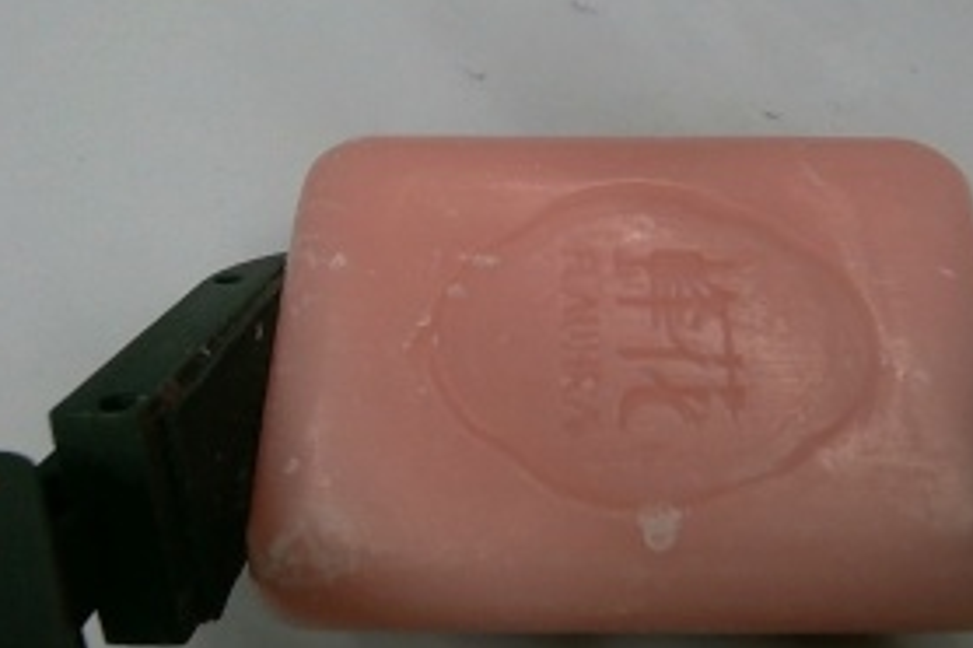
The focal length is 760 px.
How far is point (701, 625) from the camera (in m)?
0.069
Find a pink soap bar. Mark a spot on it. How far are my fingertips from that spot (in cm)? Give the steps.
Where the fingertips would meet: pixel (614, 327), depth ≈ 11.2 cm
Pink soap bar: pixel (642, 418), depth ≈ 7.2 cm
Forward = object depth − fingertip depth = 7.2 − 11.2 = -4.0 cm
Right of the fingertips ≈ -0.1 cm
Down from the fingertips ≈ 0.6 cm
Distance = √(forward² + right² + down²) = √((-4.0)² + (-0.1)² + 0.6²) = 4.0 cm
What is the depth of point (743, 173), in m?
0.083
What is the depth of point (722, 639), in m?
0.092
